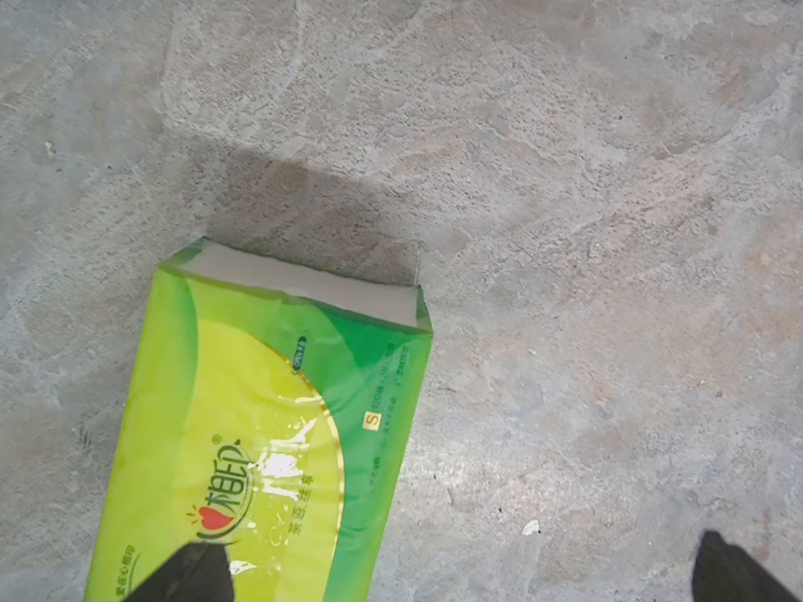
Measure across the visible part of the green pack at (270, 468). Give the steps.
True size ~ 9.1 cm
Opposite edges: (120, 435), (391, 495)
Size in pixels = sqrt((391 - 120)**2 + (495 - 435)**2) = 278 px
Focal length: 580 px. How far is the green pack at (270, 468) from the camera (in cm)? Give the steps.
Distance = focal length * true size / size in pixels = 580 * 9.1 / 278 = 19.0 cm
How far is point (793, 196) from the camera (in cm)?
29.1
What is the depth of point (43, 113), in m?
0.227
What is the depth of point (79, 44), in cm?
22.6
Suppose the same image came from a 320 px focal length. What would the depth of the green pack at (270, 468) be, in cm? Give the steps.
Distance = focal length * true size / size in pixels = 320 * 9.1 / 278 = 10.5 cm
